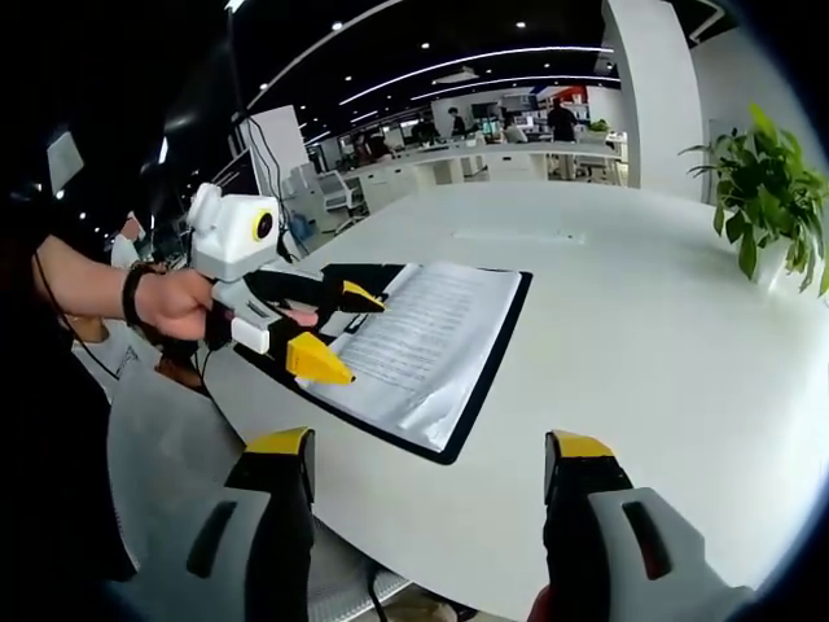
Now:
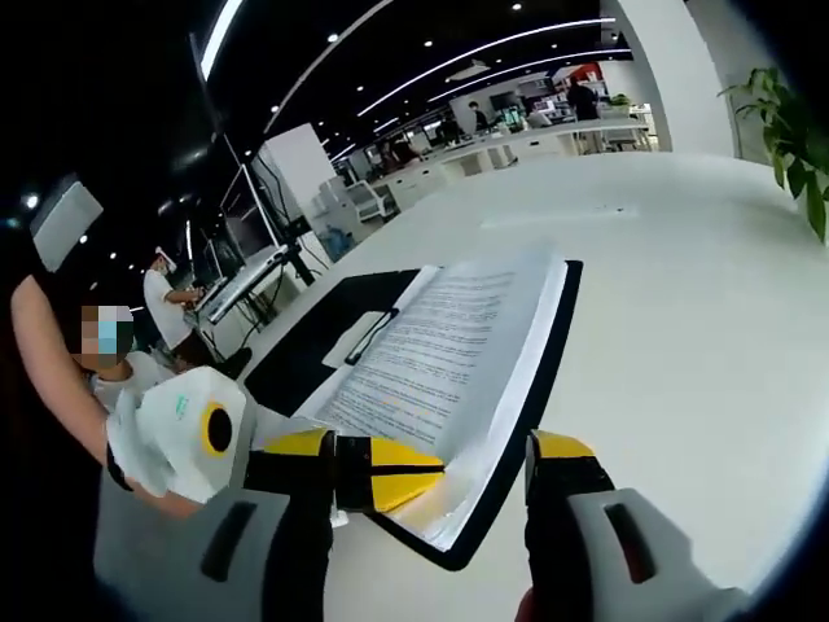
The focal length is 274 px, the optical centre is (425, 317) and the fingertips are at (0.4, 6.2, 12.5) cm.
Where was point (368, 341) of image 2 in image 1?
[364, 316]
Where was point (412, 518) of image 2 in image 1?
[413, 428]
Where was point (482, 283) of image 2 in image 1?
[457, 282]
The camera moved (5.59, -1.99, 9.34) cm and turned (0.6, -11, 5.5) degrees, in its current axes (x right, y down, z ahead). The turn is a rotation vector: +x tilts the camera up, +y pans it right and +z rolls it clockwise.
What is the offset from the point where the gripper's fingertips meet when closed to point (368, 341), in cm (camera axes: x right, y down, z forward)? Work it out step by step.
Match in image 1: (364, 316)
Lens distortion: small
With the camera's turn undone = (364, 316) rotated by (-0.6, 11, -5.5) degrees = (418, 322)
Shift in x = 418 - 368 = 50 px
Pixels from centre = 418 - 425 = -7 px
Depth = (focal length × move right - pixels from centre × move ahead) / shift = (274 × 5.59 - (-7) × 9.34) / 50 = (1531.66 - (-65.38)) / 50 = 1597.04 / 50 = 31.9 cm
Right of the camera = (x - centre x) × depth / focal length = (368 - 425) × 31.9 / 274 = -6.6 cm
Down from the camera = (y - centre y) × depth / focal length = (341 - 317) × 31.9 / 274 = 2.8 cm
Offset = (right, down, depth) - fingertips = (-6.6, 2.8, 31.9) - (0.4, 6.2, 12.5) = (-7.0, -3.4, 19.4) cm
Would closing now pinch that exact spot? no
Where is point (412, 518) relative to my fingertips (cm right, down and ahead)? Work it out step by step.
Match in image 1: (413, 428)
Lens distortion: too large to triangulate
Depth ≈ 13.4 cm
Right of the camera ≈ -0.8 cm
Down from the camera ≈ 12.3 cm
Offset = (right, down, depth) - fingertips = (-0.8, 12.3, 13.4) - (0.4, 6.2, 12.5) = (-1.2, 6.1, 0.9) cm
Would closing now pinch that exact spot? no
